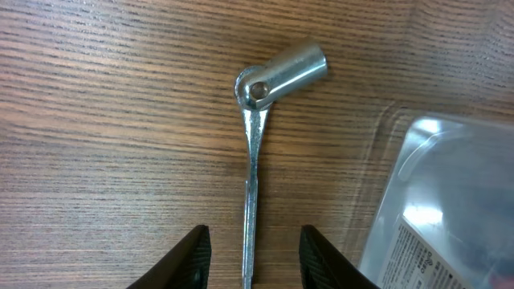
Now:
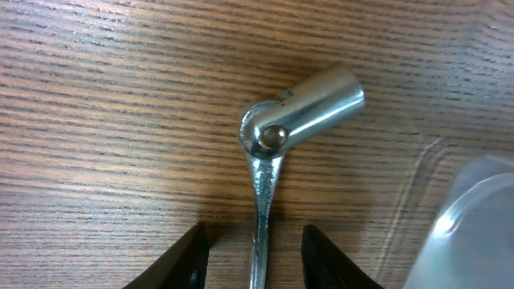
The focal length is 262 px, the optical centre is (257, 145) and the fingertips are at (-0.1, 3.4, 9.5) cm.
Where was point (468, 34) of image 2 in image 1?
[409, 17]
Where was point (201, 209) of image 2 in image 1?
[205, 159]
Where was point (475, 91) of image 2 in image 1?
[419, 62]
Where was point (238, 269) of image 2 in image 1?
[235, 213]
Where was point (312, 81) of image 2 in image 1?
[288, 50]
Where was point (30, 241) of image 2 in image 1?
[67, 186]
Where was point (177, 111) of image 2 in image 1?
[186, 77]
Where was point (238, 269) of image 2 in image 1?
[234, 213]
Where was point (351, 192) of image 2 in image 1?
[325, 146]
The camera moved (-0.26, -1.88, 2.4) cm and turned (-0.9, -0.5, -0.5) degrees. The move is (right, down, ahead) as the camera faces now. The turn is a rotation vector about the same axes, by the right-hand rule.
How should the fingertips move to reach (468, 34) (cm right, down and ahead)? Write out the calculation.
Match in image 1: (409, 17)
Lens distortion: small
Corrected for the turn = (409, 17) rotated by (0.9, 0.5, 0.5) degrees = (414, 13)
Shift in x = 414 - 468 = -54 px
Pixels from centre = 414 - 257 = 157 px
Depth = (focal length · move right - pixels from centre · move ahead) / shift = (262 · (-0.26) - 157 · 2.4) / (-54) = (-68.12 - 376.8) / (-54) = -444.92 / (-54) = 8.2 cm
Right of the camera = (x - centre x) · depth / focal length = (468 - 257) · 8.2 / 262 = 6.6 cm
Down from the camera = (y - centre y) · depth / focal length = (34 - 145) · 8.2 / 262 = -3.5 cm
From the fingertips = (right, down, depth) - fingertips = (6.6, -3.5, 8.2) - (-0.1, 3.4, 9.5) = (6.7, -6.9, -1.3) cm
If I closed now, would that point be between the fingertips? no
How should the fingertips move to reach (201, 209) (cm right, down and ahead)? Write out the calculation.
Match in image 1: (205, 159)
Lens distortion: small
Corrected for the turn = (205, 159) rotated by (0.9, 0.5, 0.5) degrees = (207, 154)
Shift in y = 154 - 209 = -55 px
Pixels from centre = 154 - 145 = 9 px
Depth = (focal length · move down - pixels from centre · move ahead) / shift = (262 · (-1.88) - 9 · 2.4) / (-55) = (-492.56 - 21.6) / (-55) = -514.16 / (-55) = 9.3 cm
Right of the camera = (x - centre x) · depth / focal length = (201 - 257) · 9.3 / 262 = -2.0 cm
Down from the camera = (y - centre y) · depth / focal length = (209 - 145) · 9.3 / 262 = 2.3 cm
From the fingertips = (right, down, depth) - fingertips = (-2.0, 2.3, 9.3) - (-0.1, 3.4, 9.5) = (-1.9, -1.1, -0.2) cm
If I closed now, would that point be between the fingertips? maybe
